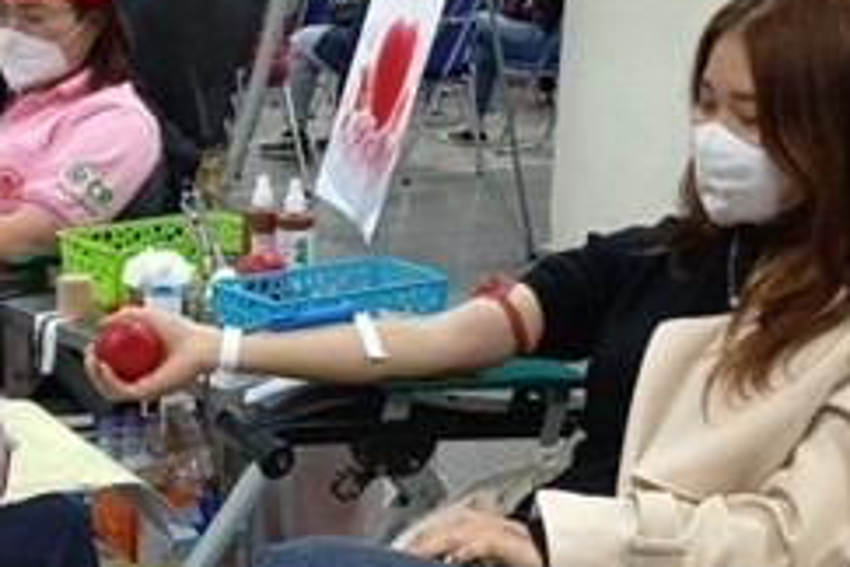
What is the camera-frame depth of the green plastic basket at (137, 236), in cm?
196.0
